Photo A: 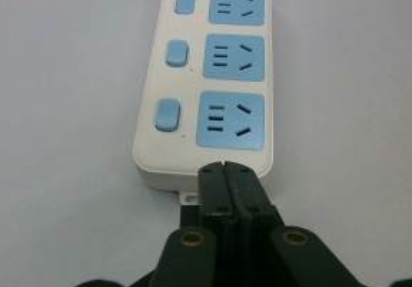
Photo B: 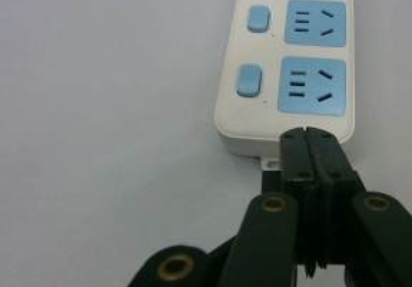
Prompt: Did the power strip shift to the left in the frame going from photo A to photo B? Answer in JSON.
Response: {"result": "no"}

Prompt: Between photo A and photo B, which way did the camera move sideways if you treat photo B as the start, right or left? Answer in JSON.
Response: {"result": "right"}

